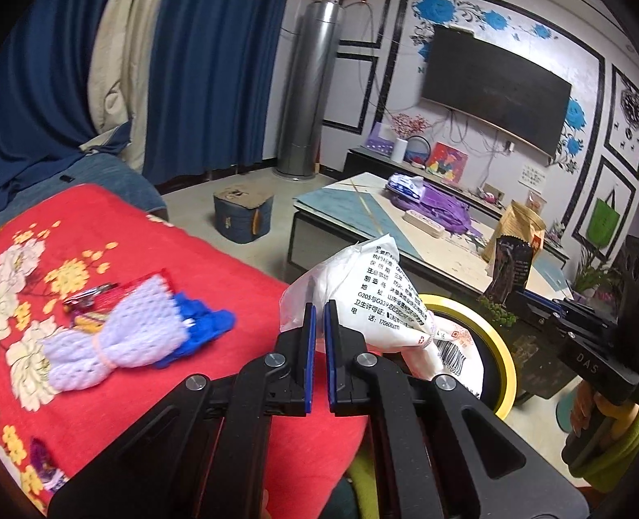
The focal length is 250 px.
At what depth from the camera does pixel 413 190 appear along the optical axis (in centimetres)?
96.5

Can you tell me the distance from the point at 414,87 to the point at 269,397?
233.5 cm

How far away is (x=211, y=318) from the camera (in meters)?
0.209

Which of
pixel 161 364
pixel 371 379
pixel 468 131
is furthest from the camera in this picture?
pixel 468 131

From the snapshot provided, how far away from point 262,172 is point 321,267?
2.356 m

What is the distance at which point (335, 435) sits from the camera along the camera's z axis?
162mm

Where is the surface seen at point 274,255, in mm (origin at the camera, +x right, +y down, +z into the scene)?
(-231, -22, 1284)

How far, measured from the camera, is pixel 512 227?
64.8 centimetres

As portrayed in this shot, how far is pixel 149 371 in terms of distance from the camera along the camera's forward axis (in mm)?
160

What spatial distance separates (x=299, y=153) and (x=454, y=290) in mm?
1954

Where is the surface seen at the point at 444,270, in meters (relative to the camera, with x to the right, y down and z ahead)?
(0.362, 0.035, 0.668)

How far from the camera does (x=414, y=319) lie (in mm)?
137

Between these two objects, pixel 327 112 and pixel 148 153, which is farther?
pixel 327 112

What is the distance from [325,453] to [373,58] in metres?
2.546

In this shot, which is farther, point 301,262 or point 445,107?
point 445,107

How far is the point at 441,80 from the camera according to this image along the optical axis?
1450mm

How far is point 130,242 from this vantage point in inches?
10.90

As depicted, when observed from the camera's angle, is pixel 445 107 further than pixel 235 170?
No

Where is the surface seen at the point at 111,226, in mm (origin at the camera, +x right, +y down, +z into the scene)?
(-326, -49, 292)

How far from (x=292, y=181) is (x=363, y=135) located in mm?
799

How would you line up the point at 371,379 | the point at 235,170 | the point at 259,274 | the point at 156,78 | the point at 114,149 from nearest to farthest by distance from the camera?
1. the point at 371,379
2. the point at 259,274
3. the point at 114,149
4. the point at 156,78
5. the point at 235,170

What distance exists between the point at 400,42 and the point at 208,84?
1657 mm

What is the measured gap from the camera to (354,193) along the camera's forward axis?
3.325 feet
